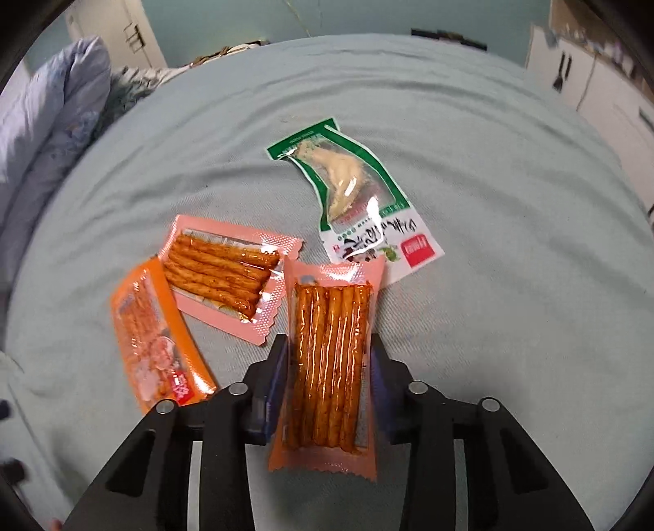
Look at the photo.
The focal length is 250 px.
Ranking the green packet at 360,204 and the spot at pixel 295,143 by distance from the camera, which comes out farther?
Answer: the spot at pixel 295,143
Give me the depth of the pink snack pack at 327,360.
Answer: approx. 11.2 centimetres
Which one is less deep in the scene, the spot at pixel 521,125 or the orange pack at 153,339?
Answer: the orange pack at 153,339
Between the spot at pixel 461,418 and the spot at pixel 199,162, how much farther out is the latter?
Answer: approx. 15.5 centimetres
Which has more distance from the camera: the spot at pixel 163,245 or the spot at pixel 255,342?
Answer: the spot at pixel 163,245
